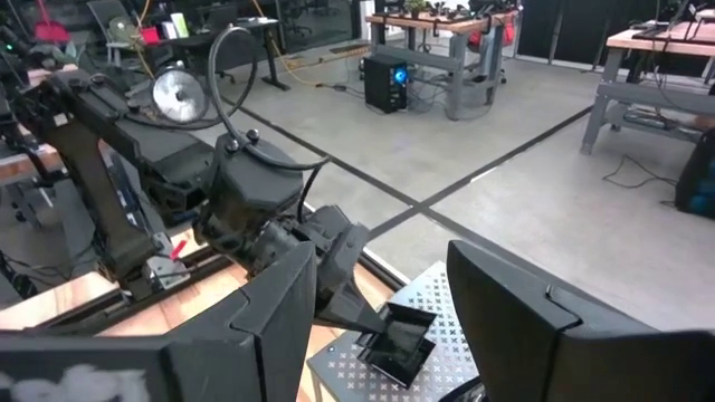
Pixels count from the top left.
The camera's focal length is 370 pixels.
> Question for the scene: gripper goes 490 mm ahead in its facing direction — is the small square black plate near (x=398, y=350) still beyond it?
no
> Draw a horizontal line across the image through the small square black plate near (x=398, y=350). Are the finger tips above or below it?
above
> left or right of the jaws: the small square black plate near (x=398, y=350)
right
